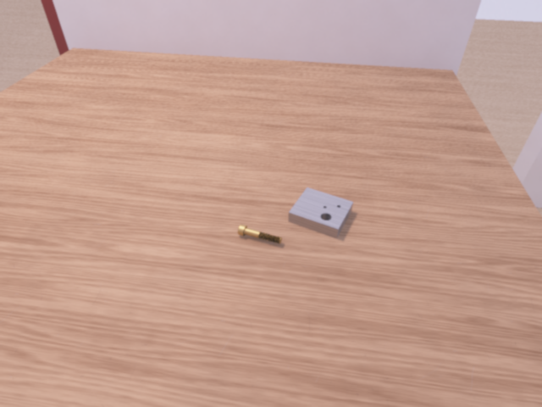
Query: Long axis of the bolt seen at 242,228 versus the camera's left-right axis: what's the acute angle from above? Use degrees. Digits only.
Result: 20
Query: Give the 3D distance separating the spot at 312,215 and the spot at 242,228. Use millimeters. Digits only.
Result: 82
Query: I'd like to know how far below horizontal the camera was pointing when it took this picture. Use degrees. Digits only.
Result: 40
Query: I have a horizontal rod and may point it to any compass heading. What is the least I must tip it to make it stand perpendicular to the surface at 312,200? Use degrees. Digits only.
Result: 90
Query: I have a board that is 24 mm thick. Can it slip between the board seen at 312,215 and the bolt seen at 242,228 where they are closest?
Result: Yes
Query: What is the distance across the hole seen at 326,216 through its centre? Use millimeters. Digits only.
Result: 13
